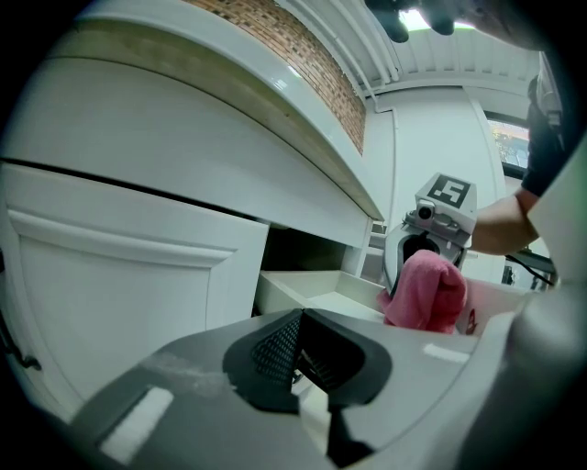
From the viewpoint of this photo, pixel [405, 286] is 10.1 cm away.
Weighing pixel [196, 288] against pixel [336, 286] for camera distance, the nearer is pixel [196, 288].
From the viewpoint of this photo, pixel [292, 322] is 8.6 cm away.
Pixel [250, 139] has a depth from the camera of 10.8 cm.
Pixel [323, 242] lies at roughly 42.7 cm from the camera.
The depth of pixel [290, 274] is 23.0 cm.
